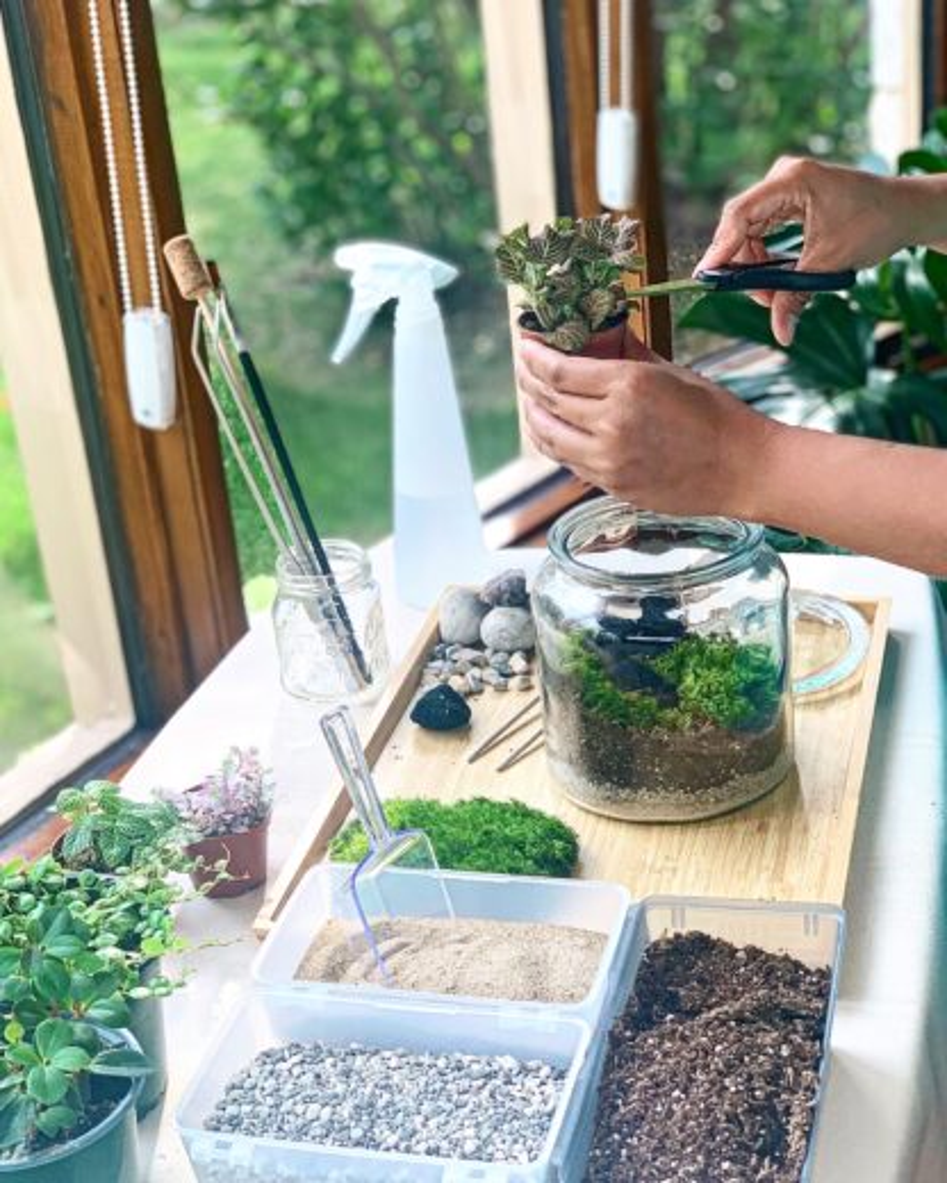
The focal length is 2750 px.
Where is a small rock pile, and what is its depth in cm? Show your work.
Position in the image: (397, 1102)
Edges: (224, 1093), (552, 1111)
Size in pixels = sqrt((552 - 224)^2 + (1111 - 1093)^2) = 328 px
True size ≈ 16.7 cm
Distance = focal length * true size / size in pixels = 2750 * 16.7 / 328 = 140.0 cm
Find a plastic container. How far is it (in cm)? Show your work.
Position in the image: (467, 904)
Edges: (272, 931), (627, 927)
Size in pixels = sqrt((627 - 272)^2 + (931 - 927)^2) = 355 px
True size ≈ 19.7 cm
Distance = focal length * true size / size in pixels = 2750 * 19.7 / 355 = 152.6 cm
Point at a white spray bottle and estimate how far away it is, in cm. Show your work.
Position in the image: (420, 422)
Edges: (388, 244), (438, 594)
Size in pixels = sqrt((438 - 388)^2 + (594 - 244)^2) = 354 px
True size ≈ 25.1 cm
Distance = focal length * true size / size in pixels = 2750 * 25.1 / 354 = 195.0 cm
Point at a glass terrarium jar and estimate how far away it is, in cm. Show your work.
Position in the image: (663, 663)
Edges: (629, 506), (690, 817)
Size in pixels = sqrt((690 - 629)^2 + (817 - 506)^2) = 317 px
True size ≈ 19.0 cm
Distance = focal length * true size / size in pixels = 2750 * 19.0 / 317 = 164.8 cm
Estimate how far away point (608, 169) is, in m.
2.35
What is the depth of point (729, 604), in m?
1.64
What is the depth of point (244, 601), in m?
2.13
